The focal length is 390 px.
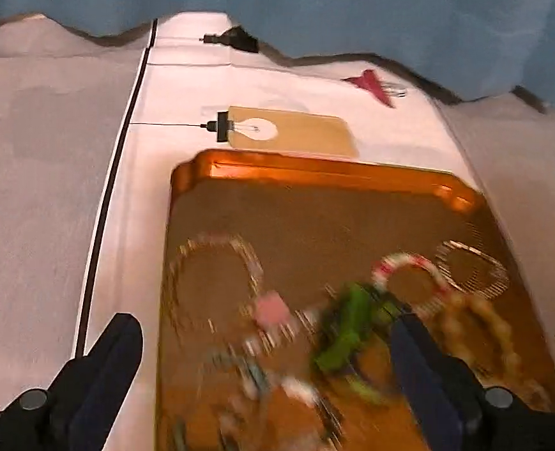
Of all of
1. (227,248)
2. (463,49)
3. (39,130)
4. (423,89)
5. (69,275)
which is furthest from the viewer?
(423,89)

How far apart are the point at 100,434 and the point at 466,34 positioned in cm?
42.9

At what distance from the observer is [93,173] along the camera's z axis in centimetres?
26.3

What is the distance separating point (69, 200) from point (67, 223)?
0.020 metres

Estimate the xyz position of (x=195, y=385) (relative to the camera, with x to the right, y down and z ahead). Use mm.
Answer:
(-41, 82, 186)

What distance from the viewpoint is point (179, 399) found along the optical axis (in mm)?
179

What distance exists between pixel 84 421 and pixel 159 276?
6.28 inches

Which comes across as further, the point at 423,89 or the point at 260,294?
the point at 423,89

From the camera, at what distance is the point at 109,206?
24.9 centimetres

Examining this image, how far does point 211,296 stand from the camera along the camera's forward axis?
0.734 ft

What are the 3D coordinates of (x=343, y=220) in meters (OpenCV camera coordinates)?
(0.047, -0.004, 0.281)

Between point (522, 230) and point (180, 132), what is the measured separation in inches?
12.35

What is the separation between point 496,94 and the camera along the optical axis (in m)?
0.398

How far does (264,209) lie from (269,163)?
3.7cm

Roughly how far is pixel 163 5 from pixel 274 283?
1.064 ft

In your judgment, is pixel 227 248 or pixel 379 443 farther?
pixel 227 248

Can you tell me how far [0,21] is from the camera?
35.0 cm

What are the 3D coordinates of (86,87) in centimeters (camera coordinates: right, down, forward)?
(-17.9, -12.9, 32.3)

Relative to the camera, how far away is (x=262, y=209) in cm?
27.3

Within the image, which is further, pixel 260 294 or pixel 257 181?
pixel 257 181

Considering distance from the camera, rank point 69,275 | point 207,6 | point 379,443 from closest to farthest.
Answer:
point 379,443
point 69,275
point 207,6

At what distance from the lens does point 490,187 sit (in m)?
0.338

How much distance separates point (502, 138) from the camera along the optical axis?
0.401 m
